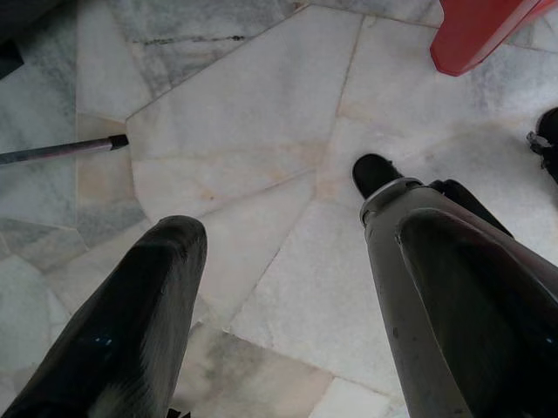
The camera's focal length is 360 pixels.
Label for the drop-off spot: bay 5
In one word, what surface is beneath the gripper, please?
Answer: Floor
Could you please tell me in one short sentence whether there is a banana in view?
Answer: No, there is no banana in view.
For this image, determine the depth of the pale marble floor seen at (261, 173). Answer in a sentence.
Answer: Along the camera's viewing axis, the pale marble floor seen at (261, 173) is 63.6 centimeters out.
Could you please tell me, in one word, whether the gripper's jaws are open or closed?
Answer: Open
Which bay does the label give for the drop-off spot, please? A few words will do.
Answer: Bay 5
